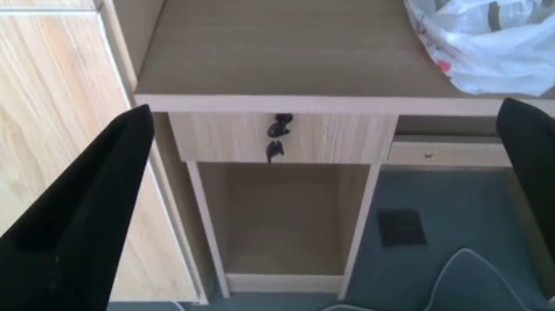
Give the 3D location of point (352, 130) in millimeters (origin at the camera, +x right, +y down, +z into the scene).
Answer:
(98, -33, 587)

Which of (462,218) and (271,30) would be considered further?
(462,218)

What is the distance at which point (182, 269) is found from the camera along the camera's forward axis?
86.9cm

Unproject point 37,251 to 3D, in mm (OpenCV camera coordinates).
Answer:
(-43, 17, 82)

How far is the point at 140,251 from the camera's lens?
0.813m

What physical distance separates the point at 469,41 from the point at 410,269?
29.72 inches

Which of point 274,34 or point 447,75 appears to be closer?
point 447,75

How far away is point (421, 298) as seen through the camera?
3.506ft

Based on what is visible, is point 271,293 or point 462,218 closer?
point 271,293

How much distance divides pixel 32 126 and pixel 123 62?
0.161 metres

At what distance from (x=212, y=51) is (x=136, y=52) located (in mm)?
96

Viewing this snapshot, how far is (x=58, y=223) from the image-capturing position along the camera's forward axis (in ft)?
0.290

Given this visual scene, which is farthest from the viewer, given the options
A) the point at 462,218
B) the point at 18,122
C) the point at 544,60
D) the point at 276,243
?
the point at 462,218

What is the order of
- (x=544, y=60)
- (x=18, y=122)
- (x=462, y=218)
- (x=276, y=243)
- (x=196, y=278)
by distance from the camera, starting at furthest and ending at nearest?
(x=462, y=218)
(x=276, y=243)
(x=196, y=278)
(x=18, y=122)
(x=544, y=60)

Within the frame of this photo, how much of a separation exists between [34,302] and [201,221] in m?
0.805

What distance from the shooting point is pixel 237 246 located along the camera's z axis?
101.9cm

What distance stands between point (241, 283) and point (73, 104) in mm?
621

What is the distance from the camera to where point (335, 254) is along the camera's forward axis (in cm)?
101.3

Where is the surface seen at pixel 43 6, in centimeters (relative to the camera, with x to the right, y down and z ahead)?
(-23.0, -14.7, 43.3)

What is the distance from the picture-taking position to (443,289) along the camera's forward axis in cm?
107.8

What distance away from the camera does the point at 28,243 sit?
8.3 centimetres

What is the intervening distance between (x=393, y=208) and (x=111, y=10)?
92.9cm

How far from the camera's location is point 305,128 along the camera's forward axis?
58.3 cm
